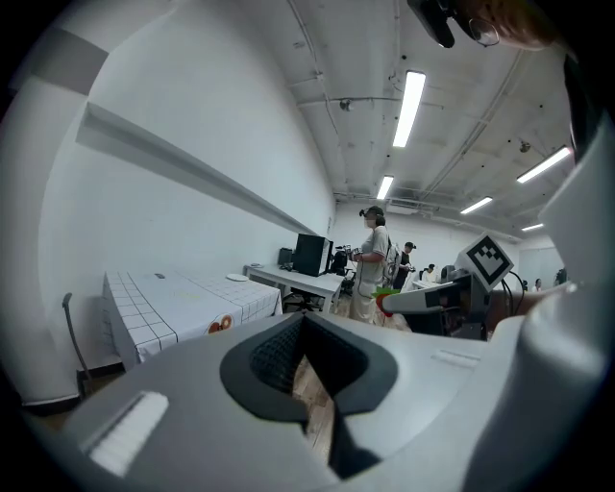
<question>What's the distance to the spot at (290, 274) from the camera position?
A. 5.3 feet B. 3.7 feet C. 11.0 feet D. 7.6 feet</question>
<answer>A.</answer>
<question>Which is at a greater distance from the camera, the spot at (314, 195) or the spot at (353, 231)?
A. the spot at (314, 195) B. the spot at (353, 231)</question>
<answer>B.</answer>
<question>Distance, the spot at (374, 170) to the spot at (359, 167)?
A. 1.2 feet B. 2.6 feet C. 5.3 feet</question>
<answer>A.</answer>
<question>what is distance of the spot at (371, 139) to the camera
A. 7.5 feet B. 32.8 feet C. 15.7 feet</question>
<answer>A.</answer>
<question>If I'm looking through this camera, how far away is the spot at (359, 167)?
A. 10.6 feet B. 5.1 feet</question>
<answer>A.</answer>
